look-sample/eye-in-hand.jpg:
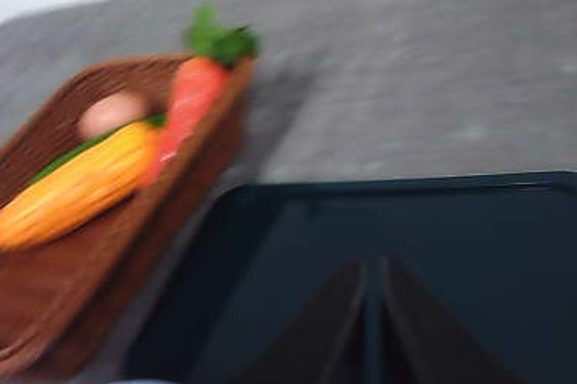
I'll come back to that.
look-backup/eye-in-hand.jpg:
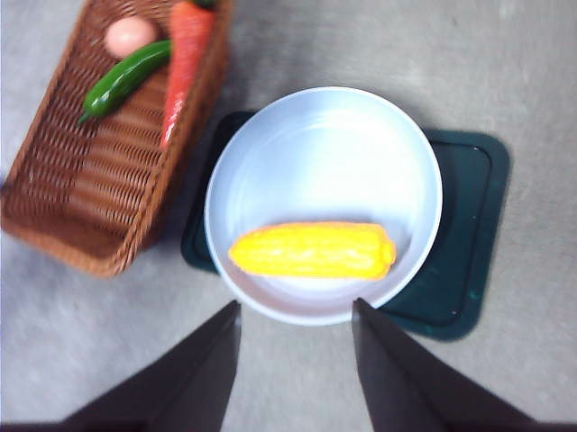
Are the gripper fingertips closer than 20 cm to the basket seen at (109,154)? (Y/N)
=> N
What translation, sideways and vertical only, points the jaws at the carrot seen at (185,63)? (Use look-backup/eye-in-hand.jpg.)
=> left: 10.1 cm and up: 6.6 cm
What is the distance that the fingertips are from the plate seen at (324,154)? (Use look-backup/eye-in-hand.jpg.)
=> 25.6 cm
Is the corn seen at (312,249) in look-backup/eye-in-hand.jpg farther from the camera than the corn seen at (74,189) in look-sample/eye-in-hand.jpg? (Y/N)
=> N
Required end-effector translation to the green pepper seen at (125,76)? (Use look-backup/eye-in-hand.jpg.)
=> left: 17.6 cm, up: 5.2 cm and forward: 34.3 cm
